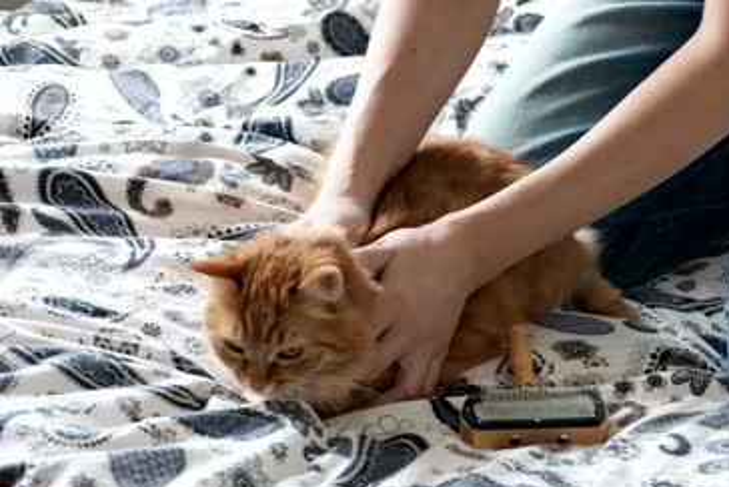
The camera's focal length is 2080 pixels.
Quick one: is the pet grooming brush near (x=531, y=409) under 0.2 m wide? Reply YES or NO. YES.
What's the actual width across the orange tabby cat near (x=333, y=297)? About 0.15 m.
What's the range from the camera to the orange tabby cat near (x=333, y=297)? About 1.59 m.
Now find how far the pet grooming brush near (x=531, y=409) is from the orange tabby cat near (x=333, y=297). About 0.17 m.
